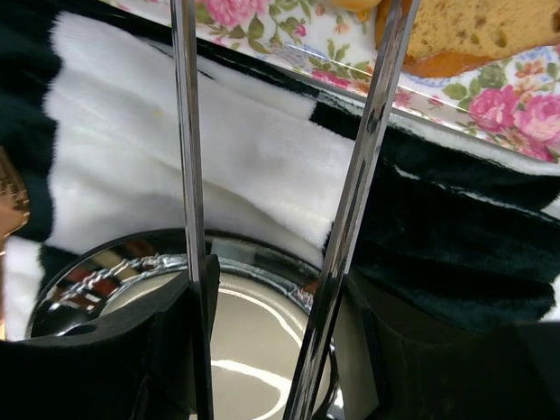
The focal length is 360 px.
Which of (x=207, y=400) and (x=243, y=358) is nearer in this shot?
(x=207, y=400)

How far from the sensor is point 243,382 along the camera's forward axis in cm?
23.7

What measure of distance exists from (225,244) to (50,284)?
0.326 feet

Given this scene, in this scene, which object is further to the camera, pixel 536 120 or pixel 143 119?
pixel 536 120

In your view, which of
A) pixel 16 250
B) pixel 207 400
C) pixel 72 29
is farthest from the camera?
pixel 16 250

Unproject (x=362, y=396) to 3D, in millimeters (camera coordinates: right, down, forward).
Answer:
(18, 41, 76)

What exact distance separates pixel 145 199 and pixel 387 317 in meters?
0.149

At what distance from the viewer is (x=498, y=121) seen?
185 millimetres

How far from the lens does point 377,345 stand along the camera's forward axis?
65 mm

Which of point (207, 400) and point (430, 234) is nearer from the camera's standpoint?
point (207, 400)

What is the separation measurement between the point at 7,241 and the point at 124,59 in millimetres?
128

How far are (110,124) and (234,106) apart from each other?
0.192 feet

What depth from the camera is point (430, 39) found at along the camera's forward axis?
152 millimetres

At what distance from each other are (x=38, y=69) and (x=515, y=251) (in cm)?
25.9

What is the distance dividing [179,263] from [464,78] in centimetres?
17.7

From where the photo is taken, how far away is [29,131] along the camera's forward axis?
17.3 cm

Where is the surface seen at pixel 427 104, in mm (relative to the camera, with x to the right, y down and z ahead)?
(76, -54, 181)

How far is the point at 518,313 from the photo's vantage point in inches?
8.23

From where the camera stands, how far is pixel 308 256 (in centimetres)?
18.7

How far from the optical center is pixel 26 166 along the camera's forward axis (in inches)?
7.15

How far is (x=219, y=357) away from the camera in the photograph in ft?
0.748

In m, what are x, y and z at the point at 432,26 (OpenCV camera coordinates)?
(0.064, -0.078, 0.149)

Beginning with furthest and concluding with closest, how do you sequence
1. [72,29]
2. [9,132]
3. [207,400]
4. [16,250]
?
[16,250] > [9,132] > [72,29] > [207,400]
